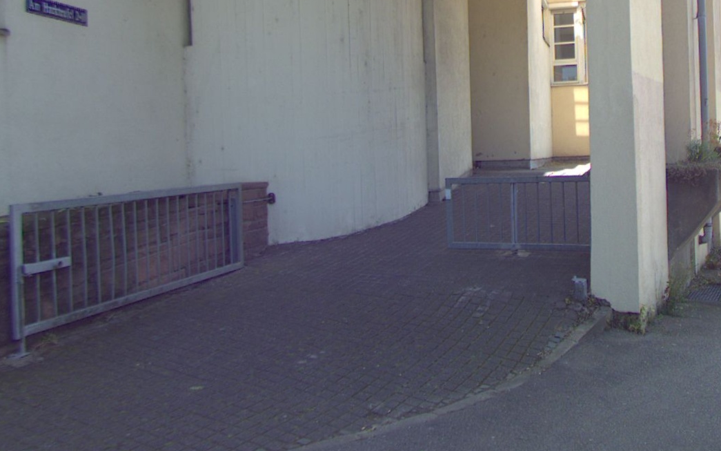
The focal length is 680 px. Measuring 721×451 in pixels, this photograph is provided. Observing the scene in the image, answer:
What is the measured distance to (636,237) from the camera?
17.2 ft

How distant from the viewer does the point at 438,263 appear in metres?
6.72

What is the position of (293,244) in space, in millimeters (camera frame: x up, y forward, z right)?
(-196, 8189, -750)

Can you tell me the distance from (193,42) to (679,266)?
19.5 ft

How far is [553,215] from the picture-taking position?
312 inches

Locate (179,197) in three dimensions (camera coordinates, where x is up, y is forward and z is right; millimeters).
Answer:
(263, 6637, -1650)

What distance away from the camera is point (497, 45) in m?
12.9

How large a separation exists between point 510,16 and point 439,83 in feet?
13.4

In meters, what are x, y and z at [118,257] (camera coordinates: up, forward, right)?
(-0.23, 5.83, -1.90)

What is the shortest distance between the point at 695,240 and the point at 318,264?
4.57 metres

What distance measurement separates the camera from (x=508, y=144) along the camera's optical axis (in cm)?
1302

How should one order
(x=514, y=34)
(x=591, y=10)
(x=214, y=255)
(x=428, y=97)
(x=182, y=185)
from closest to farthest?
(x=591, y=10), (x=182, y=185), (x=214, y=255), (x=428, y=97), (x=514, y=34)

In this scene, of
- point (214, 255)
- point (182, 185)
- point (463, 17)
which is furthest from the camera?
point (463, 17)

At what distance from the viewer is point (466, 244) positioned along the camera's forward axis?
6943mm

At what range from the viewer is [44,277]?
515 centimetres

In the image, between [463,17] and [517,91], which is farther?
[517,91]

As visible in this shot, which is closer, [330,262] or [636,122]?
[636,122]

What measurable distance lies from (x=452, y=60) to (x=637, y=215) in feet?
18.7

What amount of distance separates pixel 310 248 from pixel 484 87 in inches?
261

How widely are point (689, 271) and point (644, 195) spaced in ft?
8.66

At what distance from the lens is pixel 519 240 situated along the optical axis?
6.69 m

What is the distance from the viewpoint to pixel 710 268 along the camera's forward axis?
29.1ft

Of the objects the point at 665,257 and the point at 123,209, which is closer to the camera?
the point at 123,209
